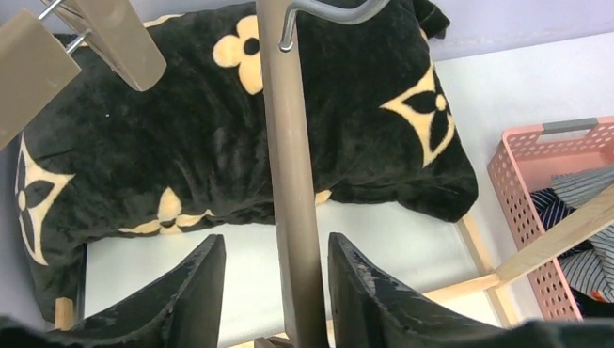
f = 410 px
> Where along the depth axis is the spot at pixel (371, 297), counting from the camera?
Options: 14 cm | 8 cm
8 cm
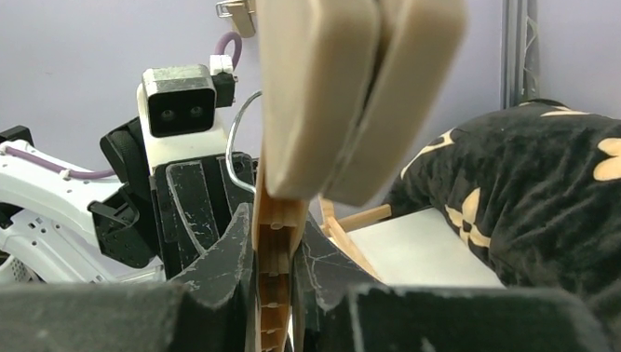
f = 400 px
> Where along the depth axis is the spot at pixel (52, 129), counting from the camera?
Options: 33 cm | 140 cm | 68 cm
68 cm
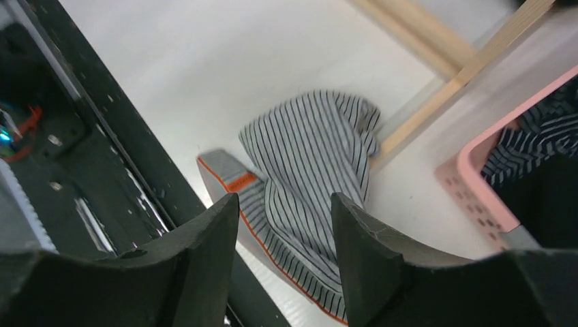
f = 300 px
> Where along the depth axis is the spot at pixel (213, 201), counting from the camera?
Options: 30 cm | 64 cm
30 cm
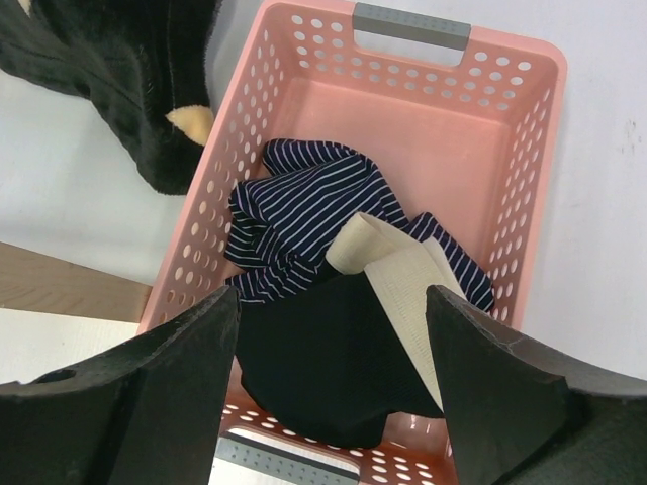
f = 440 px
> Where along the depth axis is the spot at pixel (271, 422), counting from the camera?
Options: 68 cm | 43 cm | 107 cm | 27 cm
27 cm
